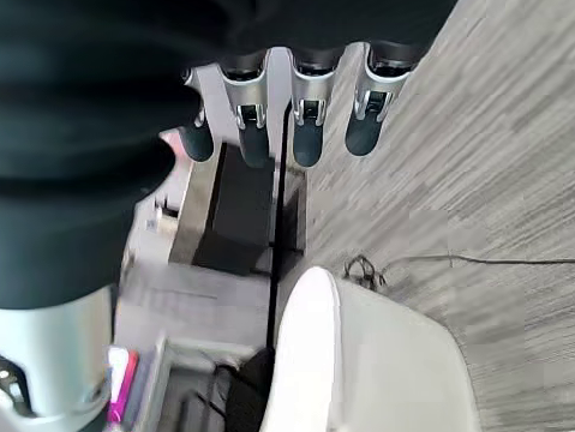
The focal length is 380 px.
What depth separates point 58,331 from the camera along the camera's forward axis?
158 mm

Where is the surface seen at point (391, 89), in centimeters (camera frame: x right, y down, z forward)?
(3.5, -4.2, 13.2)

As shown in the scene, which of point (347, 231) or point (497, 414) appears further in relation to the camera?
point (347, 231)

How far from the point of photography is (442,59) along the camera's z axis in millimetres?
1193

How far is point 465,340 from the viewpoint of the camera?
86.6 centimetres

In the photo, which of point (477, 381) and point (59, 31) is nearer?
point (59, 31)

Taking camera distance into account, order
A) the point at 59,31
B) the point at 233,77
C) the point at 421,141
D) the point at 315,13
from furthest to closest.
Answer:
1. the point at 421,141
2. the point at 233,77
3. the point at 315,13
4. the point at 59,31

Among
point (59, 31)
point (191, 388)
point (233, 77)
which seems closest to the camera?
point (59, 31)

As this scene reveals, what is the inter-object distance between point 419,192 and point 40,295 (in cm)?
110.5

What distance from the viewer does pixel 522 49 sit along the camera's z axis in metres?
0.94

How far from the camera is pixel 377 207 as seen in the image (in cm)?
131.6

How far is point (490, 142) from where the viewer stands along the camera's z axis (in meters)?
0.95

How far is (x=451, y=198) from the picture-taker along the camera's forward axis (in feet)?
3.30

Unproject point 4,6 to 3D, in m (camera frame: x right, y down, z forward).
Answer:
(-0.030, -0.022, 0.041)

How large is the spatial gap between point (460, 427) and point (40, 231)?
0.92m

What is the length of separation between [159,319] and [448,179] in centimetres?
150.9

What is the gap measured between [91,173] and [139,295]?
2023 millimetres

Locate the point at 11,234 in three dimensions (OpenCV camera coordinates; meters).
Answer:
(-0.057, 0.004, 0.077)

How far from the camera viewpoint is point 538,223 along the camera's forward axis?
0.80m

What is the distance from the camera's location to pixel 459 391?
812 mm

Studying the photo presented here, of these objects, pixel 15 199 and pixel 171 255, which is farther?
pixel 171 255

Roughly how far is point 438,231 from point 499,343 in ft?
1.05

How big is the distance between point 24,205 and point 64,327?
0.11 m
